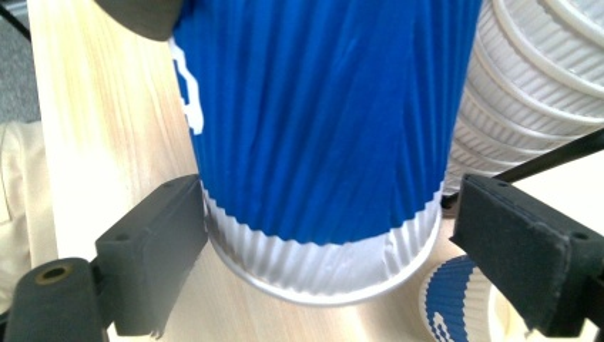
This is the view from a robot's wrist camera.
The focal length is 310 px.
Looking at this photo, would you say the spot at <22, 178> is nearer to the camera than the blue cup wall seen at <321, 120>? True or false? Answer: False
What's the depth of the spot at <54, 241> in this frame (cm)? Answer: 28.4 cm
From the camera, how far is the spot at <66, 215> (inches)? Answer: 8.2 in
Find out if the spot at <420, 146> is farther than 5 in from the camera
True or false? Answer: False
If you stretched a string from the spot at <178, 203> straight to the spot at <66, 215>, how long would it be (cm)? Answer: 18.8 cm
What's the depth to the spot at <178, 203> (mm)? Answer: 75 mm
